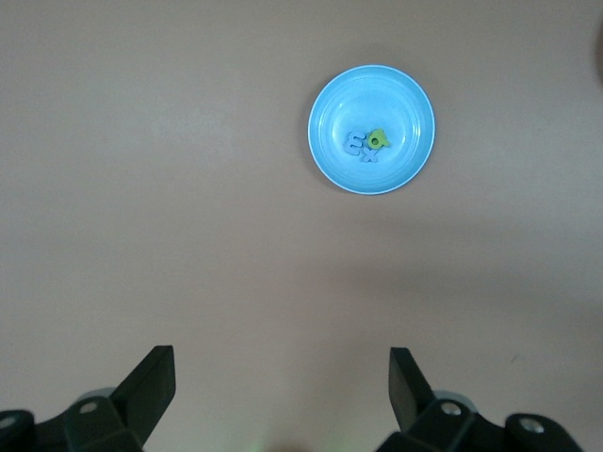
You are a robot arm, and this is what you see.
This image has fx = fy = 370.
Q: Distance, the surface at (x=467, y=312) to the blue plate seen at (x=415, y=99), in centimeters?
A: around 38.0 cm
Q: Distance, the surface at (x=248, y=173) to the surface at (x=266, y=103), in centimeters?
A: around 11.9 cm
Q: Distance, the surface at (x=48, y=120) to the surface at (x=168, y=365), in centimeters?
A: around 64.3 cm
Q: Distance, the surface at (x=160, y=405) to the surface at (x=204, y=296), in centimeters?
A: around 53.4 cm
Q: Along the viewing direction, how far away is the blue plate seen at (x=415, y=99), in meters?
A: around 0.573 m
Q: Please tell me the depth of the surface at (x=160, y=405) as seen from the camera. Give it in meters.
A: around 0.138 m
